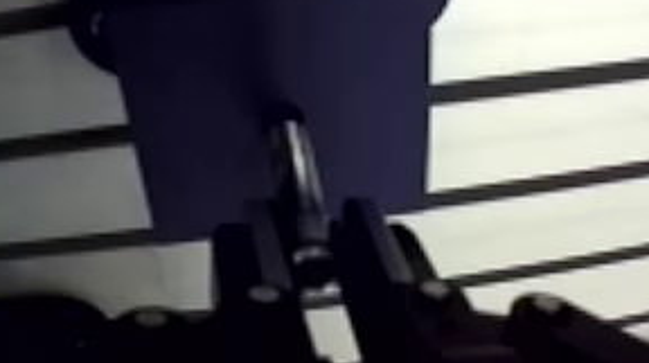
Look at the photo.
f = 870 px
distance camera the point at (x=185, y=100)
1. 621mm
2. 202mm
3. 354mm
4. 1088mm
2
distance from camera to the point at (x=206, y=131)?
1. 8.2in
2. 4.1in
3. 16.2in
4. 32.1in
1
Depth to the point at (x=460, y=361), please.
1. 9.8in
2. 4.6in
2
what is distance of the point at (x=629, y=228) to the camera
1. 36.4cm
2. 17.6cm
1
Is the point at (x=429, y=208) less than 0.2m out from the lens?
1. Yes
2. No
2
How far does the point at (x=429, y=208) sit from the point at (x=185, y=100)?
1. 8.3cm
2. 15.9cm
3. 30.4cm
2
